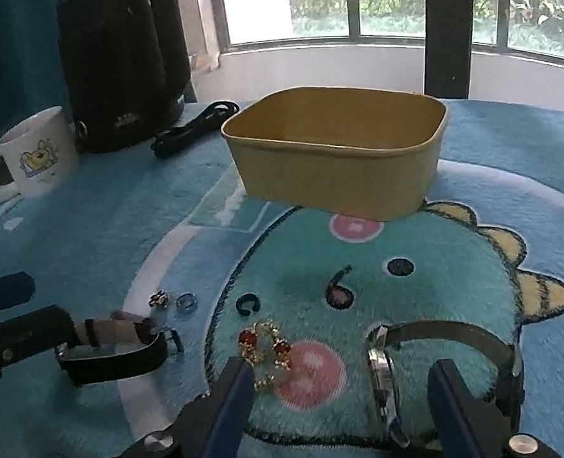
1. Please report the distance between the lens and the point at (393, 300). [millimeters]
198 millimeters or so.
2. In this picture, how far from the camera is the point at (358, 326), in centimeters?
Roughly 18.9 centimeters.
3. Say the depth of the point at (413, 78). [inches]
The point at (413, 78) sits about 67.4 inches away.
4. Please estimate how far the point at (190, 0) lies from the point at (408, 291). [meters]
Somewhere around 2.113 meters.
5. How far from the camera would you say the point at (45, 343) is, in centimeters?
It's about 14.9 centimeters away.
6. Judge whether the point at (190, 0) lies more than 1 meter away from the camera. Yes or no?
Yes
